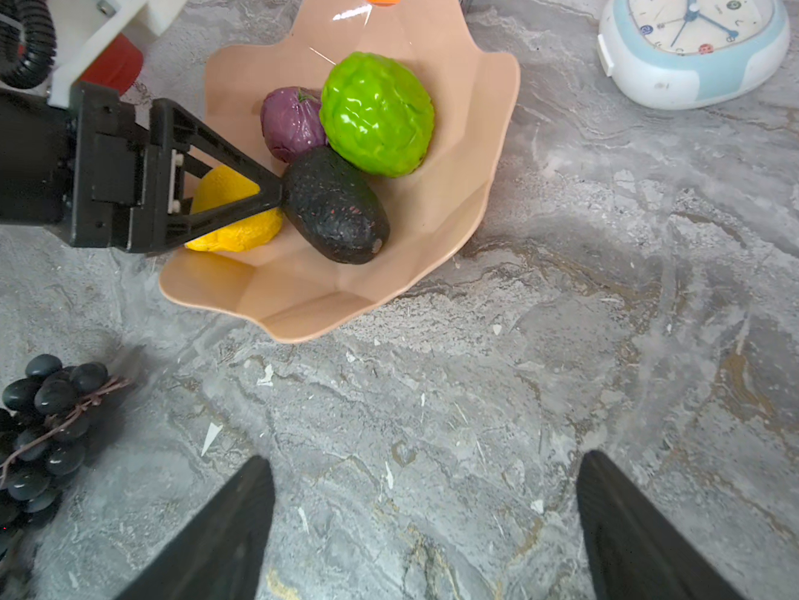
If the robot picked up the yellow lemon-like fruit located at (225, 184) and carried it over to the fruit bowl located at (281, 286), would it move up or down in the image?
down
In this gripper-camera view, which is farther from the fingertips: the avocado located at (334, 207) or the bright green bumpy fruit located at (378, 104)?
the bright green bumpy fruit
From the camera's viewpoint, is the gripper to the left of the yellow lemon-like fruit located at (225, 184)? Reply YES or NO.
NO
